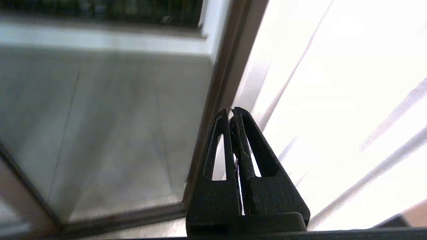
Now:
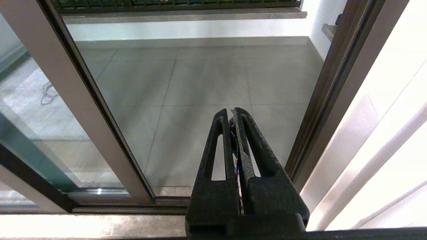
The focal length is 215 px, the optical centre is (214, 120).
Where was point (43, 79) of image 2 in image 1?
out of view
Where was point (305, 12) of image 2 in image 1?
[206, 34]
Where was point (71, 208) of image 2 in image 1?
out of view
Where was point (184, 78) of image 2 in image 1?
[91, 94]
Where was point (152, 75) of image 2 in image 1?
[50, 89]
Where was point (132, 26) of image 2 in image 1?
[18, 29]
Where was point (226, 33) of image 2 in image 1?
[134, 46]
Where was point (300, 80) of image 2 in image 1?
[203, 96]
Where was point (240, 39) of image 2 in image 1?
[149, 53]
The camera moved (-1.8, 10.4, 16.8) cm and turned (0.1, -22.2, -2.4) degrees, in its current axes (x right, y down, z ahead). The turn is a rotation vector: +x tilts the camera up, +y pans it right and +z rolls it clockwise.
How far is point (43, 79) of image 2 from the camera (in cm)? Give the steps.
In image 1: out of view, so can't triangulate
Estimated depth ≈ 50.7 cm
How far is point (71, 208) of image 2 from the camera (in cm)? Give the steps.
In image 1: out of view, so can't triangulate
Estimated depth ≈ 100.8 cm
